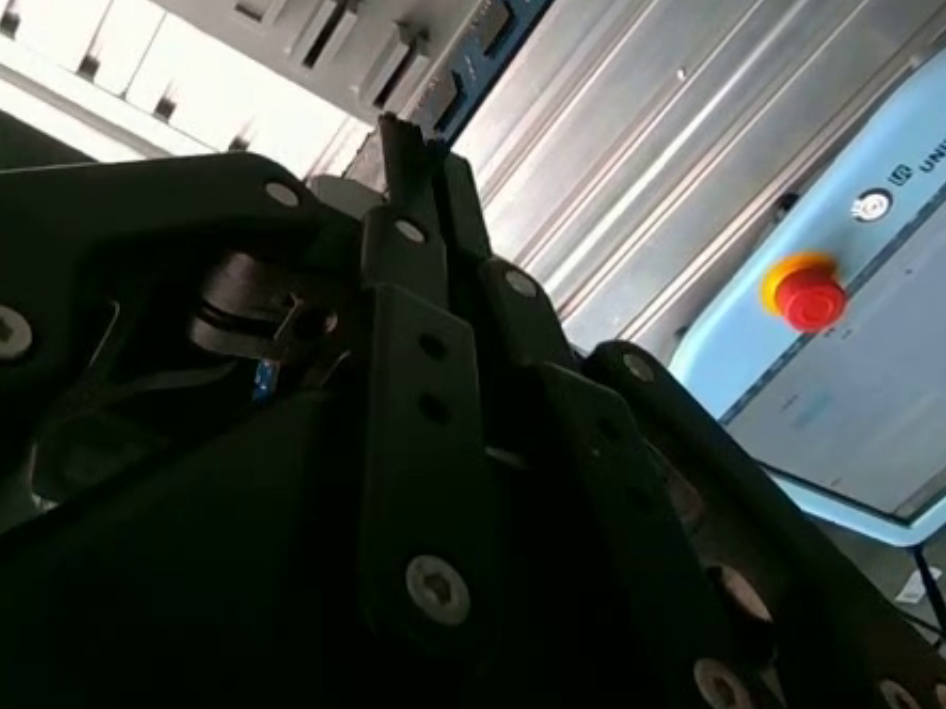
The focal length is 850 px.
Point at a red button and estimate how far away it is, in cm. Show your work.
Position in the image: (810, 300)
Edges: (783, 317), (837, 282)
Apparent size = √((837 − 783)² + (317 − 282)²) = 64 px
Real size ≈ 2.8 cm
Depth = focal length × real size / apparent size = 850 × 2.8 / 64 = 37.2 cm
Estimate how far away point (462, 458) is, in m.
0.083
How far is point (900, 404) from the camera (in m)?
0.457
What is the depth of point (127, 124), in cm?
41.5
